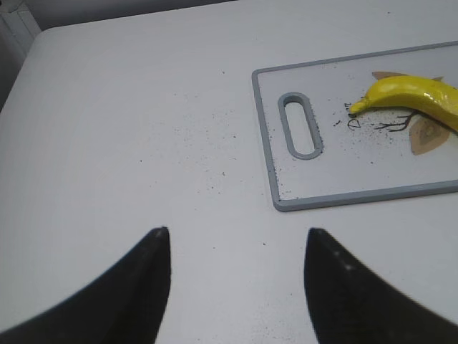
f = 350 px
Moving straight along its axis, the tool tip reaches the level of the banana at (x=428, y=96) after 11.8 in.
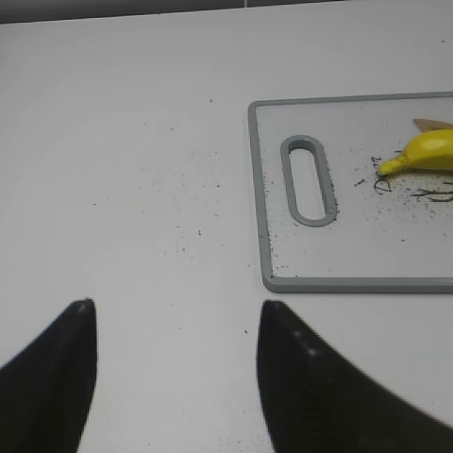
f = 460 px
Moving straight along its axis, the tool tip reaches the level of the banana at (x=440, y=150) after 11.6 in.
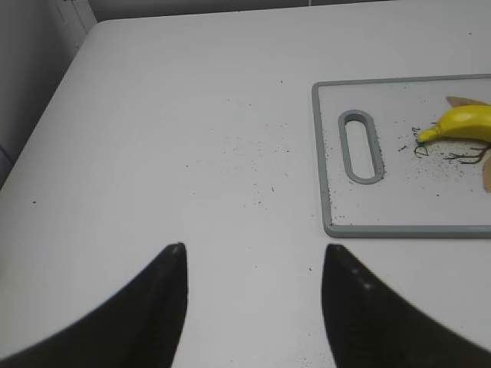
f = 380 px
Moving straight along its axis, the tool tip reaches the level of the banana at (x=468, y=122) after 11.6 in.
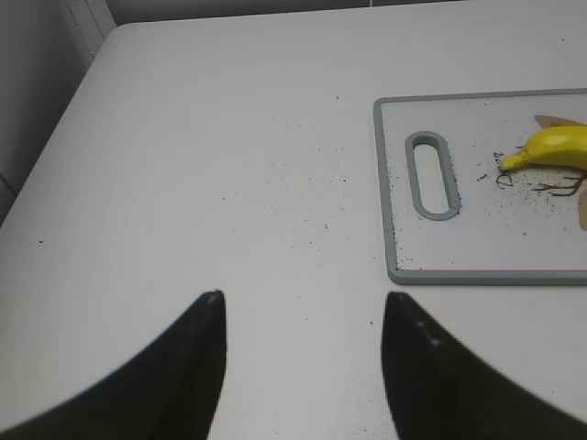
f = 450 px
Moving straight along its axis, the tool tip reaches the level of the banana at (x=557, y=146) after 11.6 in.
